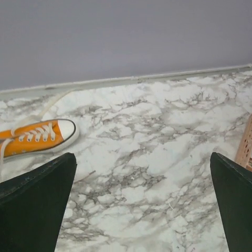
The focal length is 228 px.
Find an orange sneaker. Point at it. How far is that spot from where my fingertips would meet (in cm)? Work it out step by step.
Where the fingertips would meet: at (142, 157), depth ≈ 14.9 cm
Orange sneaker: at (18, 141), depth ≈ 51.1 cm
Forward = object depth - fingertip depth = 51.1 - 14.9 = 36.2 cm
Right of the fingertips ≈ -29.9 cm
Down from the fingertips ≈ 1.1 cm
Straight-line distance = √(forward² + right² + down²) = √(36.2² + (-29.9)² + 1.1²) = 47.0 cm
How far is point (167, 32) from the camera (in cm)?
66.4
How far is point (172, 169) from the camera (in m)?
0.63
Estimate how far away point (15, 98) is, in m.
0.63
